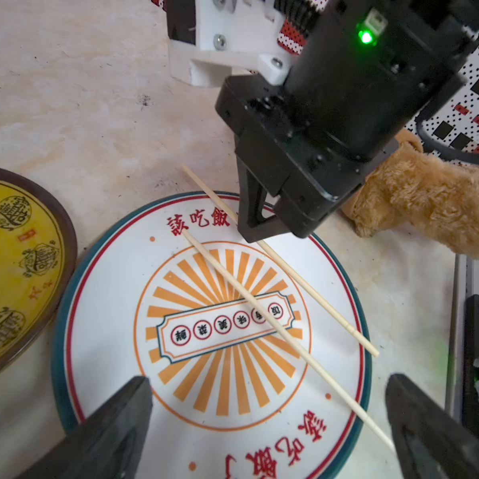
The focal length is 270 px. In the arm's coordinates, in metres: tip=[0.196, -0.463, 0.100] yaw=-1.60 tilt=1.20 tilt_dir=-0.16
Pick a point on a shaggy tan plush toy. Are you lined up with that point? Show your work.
Shaggy tan plush toy: pixel (452, 208)
Where the gripper would land if lowered straight down: (221, 425)
Gap right in the picture ≈ 0.155 m
Gap up in the picture ≈ 0.134 m
Picture right, in the arm's axes = (cos(yaw), sin(yaw)) = (cos(-1.60), sin(-1.60)) = (-0.029, -1.000)
Picture up, in the arm's axes = (-sin(yaw), cos(yaw)) = (1.000, -0.029)
Move = gap right × picture right + gap up × picture up = 0.155 × (-0.029, -1.000) + 0.134 × (1.000, -0.029) = (0.130, -0.159) m
Target = tip + move = (0.196, -0.463) + (0.130, -0.159) = (0.326, -0.622) m
Length of the move = √(0.130² + (-0.159)²) = 0.205 m
Lined up (within 0.02 m)? 0.205 ≥ 0.02, so no
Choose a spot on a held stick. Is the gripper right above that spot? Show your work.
Held stick: pixel (322, 299)
Where the gripper would land if lowered straight down: (221, 425)
Gap right in the picture ≈ 0.071 m
Gap up in the picture ≈ 0.081 m
Picture right, in the arm's axes = (cos(yaw), sin(yaw)) = (cos(-1.60), sin(-1.60)) = (-0.029, -1.000)
Picture up, in the arm's axes = (-sin(yaw), cos(yaw)) = (1.000, -0.029)
Move = gap right × picture right + gap up × picture up = 0.071 × (-0.029, -1.000) + 0.081 × (1.000, -0.029) = (0.079, -0.073) m
Target = tip + move = (0.196, -0.463) + (0.079, -0.073) = (0.275, -0.536) m
Length of the move = √(0.079² + (-0.073)²) = 0.108 m
Lined up (within 0.02 m)? 0.108 ≥ 0.02, so no
